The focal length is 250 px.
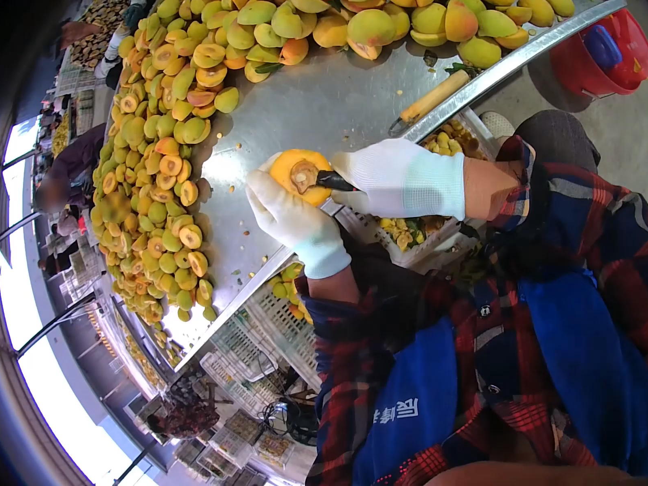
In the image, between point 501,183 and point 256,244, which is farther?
point 256,244

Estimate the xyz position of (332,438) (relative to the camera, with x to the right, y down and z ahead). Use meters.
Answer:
(0.000, 0.200, 0.198)

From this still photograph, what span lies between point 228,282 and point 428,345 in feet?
1.777

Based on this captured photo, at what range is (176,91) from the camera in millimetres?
359

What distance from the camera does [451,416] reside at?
144 millimetres

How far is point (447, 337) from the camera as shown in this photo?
219 mm

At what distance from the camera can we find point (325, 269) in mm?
266

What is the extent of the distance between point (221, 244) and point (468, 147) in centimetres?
61.9

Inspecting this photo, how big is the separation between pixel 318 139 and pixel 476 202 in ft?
0.907

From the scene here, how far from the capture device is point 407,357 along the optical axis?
0.807 feet

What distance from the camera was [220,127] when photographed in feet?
1.539

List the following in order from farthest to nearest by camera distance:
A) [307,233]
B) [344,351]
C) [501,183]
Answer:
[344,351], [307,233], [501,183]

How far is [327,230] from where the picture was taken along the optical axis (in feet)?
0.858

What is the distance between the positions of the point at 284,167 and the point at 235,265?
40.1cm

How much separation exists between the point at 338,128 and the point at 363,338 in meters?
0.310

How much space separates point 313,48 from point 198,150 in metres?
0.362

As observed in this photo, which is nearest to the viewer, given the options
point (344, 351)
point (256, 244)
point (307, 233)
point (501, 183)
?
point (501, 183)

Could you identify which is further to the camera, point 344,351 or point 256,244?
point 256,244

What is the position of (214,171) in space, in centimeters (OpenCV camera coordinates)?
(-25.4, -16.2, 51.5)

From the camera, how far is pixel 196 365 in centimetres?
193.7

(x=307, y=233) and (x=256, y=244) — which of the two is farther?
(x=256, y=244)

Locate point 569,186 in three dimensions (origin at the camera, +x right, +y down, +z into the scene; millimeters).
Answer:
(207, -52, 129)

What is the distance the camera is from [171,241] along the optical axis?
1.943 ft
